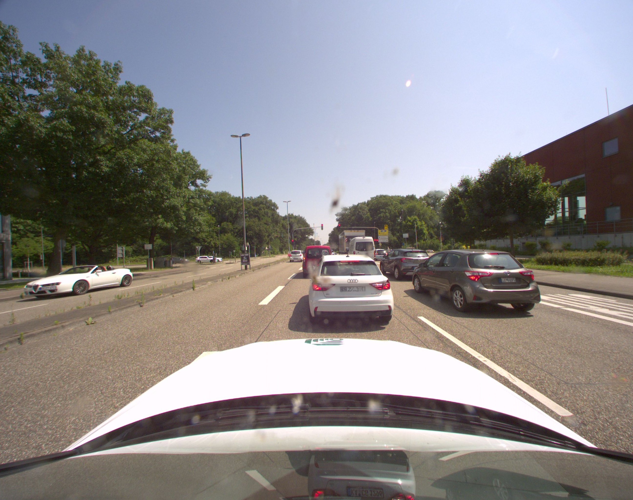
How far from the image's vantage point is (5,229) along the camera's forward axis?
1903cm

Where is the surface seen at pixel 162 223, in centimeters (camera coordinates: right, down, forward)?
(-1885, -297, 2814)

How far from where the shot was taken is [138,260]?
67950 mm

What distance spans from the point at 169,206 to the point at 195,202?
15077 millimetres

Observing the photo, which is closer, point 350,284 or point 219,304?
point 350,284

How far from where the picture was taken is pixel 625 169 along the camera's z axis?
19851 mm

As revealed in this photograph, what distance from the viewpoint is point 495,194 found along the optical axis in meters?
17.8

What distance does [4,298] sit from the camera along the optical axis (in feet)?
33.9

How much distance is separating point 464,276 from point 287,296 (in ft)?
16.6

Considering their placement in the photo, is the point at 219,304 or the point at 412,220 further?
the point at 412,220

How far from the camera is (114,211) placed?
18719 millimetres

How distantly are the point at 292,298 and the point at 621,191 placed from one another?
30.0m

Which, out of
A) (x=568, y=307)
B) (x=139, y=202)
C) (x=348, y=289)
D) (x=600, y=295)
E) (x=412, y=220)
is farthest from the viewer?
(x=412, y=220)

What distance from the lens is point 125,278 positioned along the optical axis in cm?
1338

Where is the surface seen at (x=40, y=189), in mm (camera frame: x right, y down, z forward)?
(-17613, -3671, 14898)

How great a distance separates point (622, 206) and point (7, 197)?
45.2 m

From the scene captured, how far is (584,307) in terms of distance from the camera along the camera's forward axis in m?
5.87

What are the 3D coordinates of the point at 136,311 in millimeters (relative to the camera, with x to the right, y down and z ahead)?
(-4680, 1575, 6005)

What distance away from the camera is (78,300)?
8.96 m

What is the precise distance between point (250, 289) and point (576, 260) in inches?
666

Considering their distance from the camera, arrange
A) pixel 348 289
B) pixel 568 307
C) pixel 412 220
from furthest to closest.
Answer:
pixel 412 220, pixel 568 307, pixel 348 289

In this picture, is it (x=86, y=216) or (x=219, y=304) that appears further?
(x=86, y=216)

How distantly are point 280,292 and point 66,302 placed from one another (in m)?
8.12
